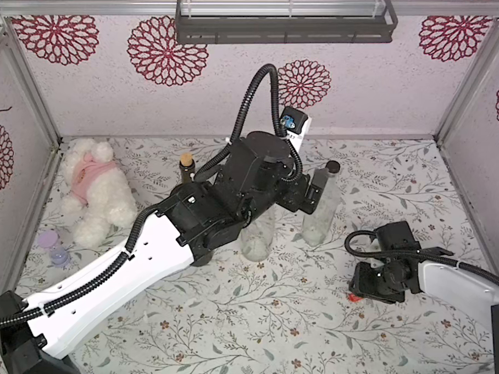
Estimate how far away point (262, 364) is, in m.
0.832
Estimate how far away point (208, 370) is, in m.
0.822
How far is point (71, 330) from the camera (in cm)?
42.2
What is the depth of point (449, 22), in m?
1.003
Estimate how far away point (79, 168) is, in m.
1.043
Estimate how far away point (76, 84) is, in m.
1.125
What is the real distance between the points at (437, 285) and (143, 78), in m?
0.863
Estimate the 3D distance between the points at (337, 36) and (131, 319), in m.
0.772
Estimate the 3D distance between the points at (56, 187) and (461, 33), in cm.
113.3
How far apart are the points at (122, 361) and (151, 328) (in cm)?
8.6
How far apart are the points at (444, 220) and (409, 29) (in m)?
0.491
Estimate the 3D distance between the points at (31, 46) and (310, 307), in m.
0.938
